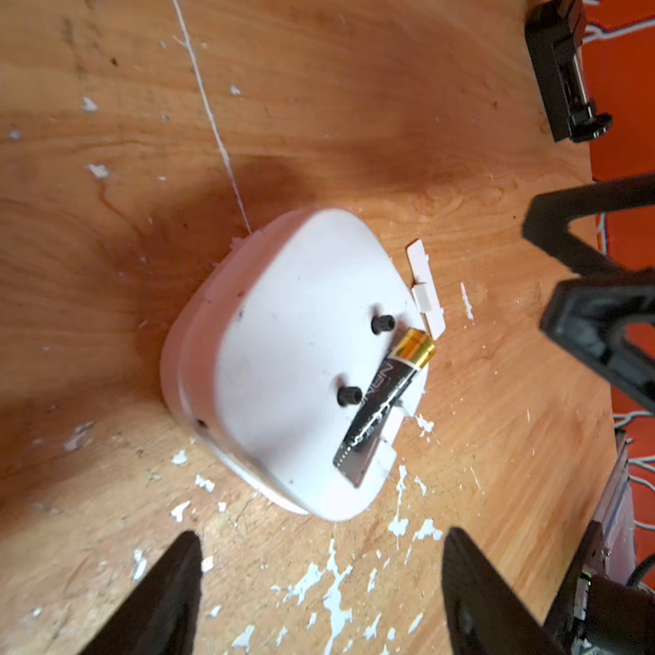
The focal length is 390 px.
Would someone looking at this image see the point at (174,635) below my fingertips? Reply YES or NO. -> YES.
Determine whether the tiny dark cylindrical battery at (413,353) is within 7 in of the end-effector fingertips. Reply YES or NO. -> YES.
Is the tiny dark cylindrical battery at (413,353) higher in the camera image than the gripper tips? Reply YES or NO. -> YES.
